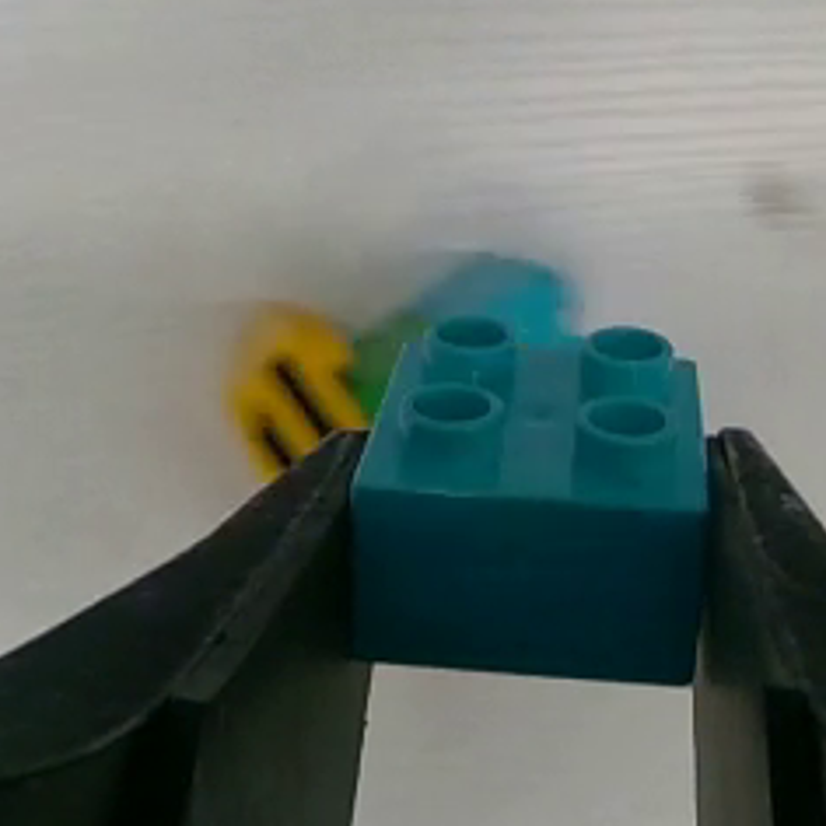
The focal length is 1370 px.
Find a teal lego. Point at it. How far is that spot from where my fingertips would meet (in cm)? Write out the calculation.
Where the fingertips would meet: at (520, 463), depth ~ 14.9 cm
Teal lego: at (533, 477), depth ~ 12.0 cm
Forward = object depth - fingertip depth = 12.0 - 14.9 = -2.9 cm
Right of the fingertips ~ 0.2 cm
Down from the fingertips ~ -0.2 cm
Straight-line distance = sqrt(forward**2 + right**2 + down**2) = sqrt((-2.9)**2 + 0.2**2 + (-0.2)**2) = 2.9 cm
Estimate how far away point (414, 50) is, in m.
0.245
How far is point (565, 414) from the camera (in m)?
0.130
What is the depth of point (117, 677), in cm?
8.2
